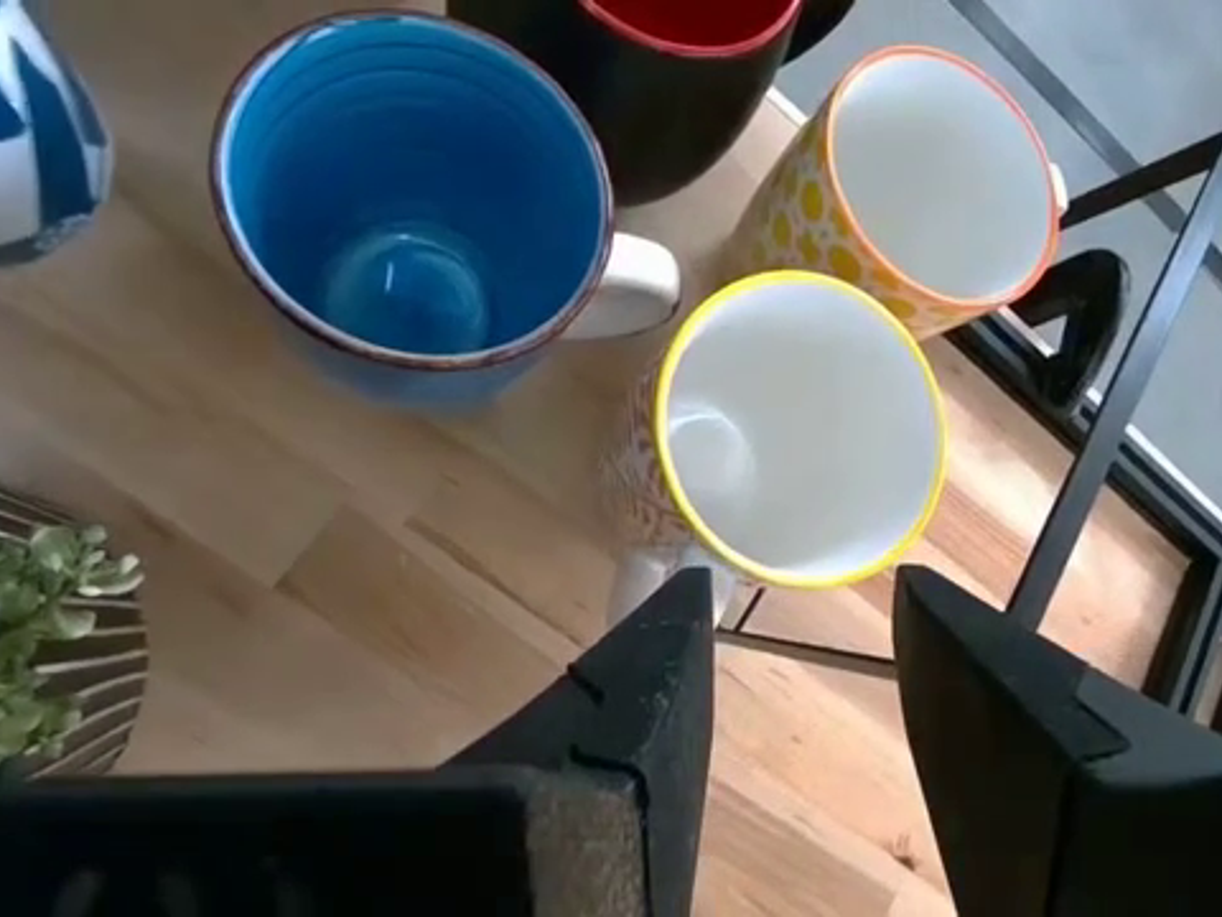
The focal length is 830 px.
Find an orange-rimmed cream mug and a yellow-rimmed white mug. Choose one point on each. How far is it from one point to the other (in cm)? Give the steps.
Orange-rimmed cream mug: pixel (940, 177), depth ≈ 27.5 cm
Yellow-rimmed white mug: pixel (795, 426), depth ≈ 25.9 cm
Difference in the image plane ≈ 9.8 cm
Depth difference = 27.5 − 25.9 = 1.6 cm
Straight-line distance = √(difference in the image plane² + depth difference²) = √(9.8² + 1.6²) = 9.9 cm
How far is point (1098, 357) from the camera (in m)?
0.42
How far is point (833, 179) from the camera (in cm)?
23.1
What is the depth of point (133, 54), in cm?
26.3
